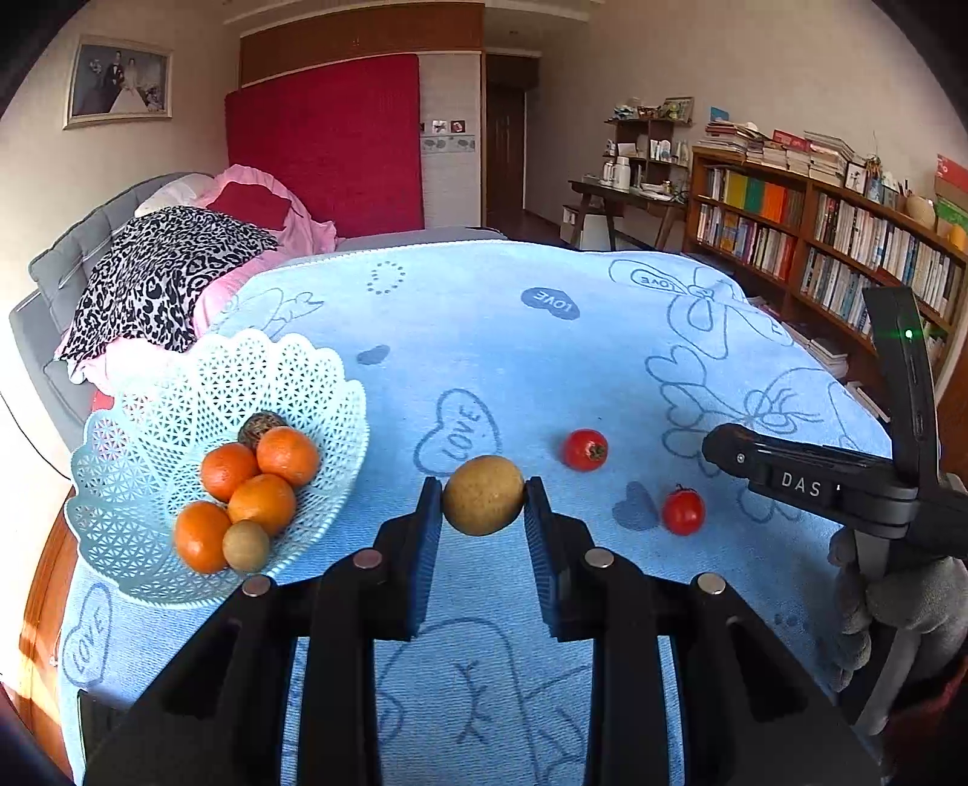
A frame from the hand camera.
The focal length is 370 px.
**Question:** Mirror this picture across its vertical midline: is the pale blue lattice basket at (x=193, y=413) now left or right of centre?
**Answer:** Right

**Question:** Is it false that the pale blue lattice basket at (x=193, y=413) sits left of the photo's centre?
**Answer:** No

